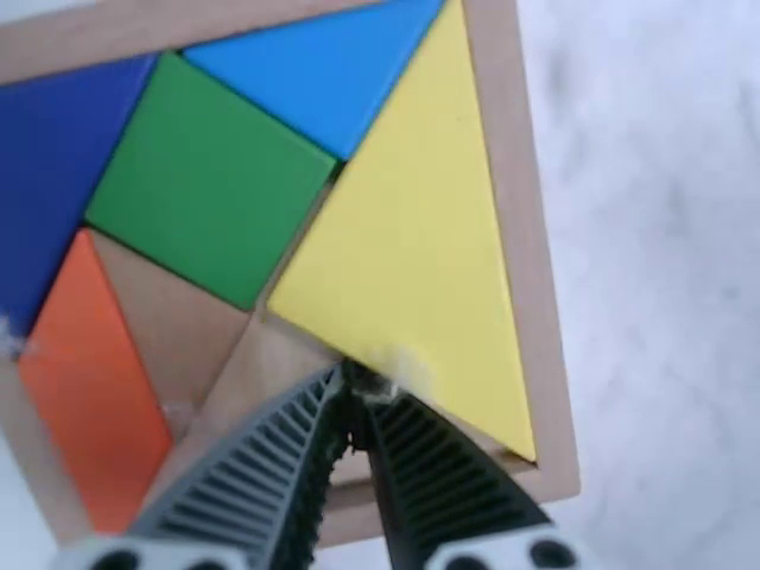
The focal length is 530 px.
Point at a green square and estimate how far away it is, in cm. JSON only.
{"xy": [209, 184], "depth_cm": 10.1}
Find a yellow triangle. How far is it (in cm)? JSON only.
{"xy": [394, 278], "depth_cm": 11.1}
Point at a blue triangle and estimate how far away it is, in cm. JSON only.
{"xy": [323, 71], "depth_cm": 9.8}
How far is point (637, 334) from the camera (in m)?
0.122
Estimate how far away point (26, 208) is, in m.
0.102
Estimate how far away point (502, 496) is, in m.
0.087
